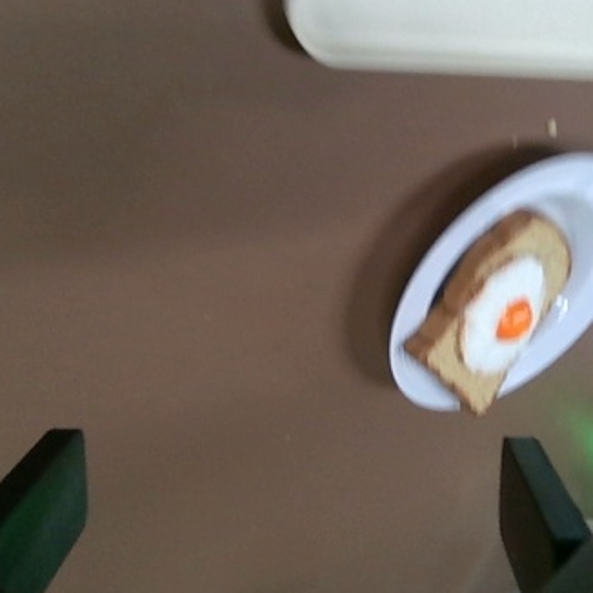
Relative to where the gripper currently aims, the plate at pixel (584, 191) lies 18.0 cm right and 4.5 cm up.
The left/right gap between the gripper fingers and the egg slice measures 12.1 cm right.
